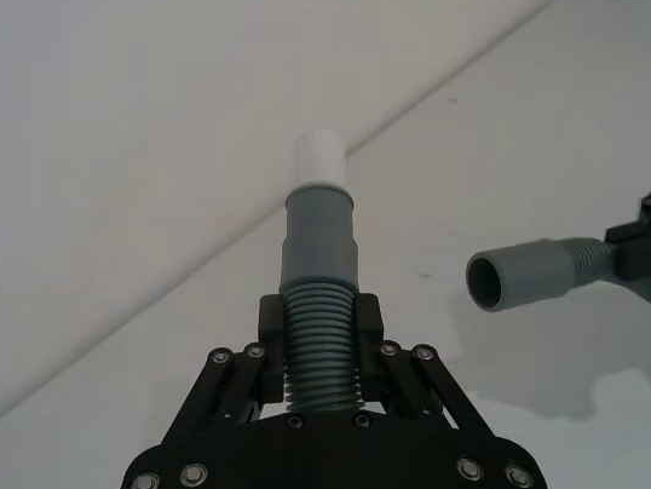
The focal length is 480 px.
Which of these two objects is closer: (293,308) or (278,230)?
(293,308)

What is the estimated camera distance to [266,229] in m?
0.462

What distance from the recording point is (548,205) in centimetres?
39.9

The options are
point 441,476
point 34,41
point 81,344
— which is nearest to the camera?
point 441,476

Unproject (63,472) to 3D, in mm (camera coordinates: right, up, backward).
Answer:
(-177, -154, -307)

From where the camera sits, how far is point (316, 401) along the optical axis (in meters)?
0.144

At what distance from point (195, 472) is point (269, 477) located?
0.049ft

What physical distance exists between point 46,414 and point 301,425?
32.3 centimetres

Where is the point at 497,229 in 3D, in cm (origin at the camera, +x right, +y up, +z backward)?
(14.0, 1.2, -39.4)

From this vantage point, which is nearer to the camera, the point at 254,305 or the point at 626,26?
the point at 254,305

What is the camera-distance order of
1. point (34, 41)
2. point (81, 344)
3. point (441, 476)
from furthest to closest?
point (81, 344) > point (34, 41) > point (441, 476)

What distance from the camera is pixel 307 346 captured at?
151mm

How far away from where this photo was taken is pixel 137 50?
0.311 metres

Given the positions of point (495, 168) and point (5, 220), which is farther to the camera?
point (495, 168)

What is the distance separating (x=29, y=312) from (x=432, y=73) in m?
0.493

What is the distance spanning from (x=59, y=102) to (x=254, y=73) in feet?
0.506

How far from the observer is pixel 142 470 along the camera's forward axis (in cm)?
9.4

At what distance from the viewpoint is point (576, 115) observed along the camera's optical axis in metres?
0.481

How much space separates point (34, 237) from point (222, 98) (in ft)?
0.570

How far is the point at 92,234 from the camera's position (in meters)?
0.350

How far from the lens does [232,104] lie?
0.388 metres

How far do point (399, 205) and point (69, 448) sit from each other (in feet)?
1.086

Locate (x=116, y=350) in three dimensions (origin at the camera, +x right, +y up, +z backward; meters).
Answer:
(-0.171, -0.087, -0.380)
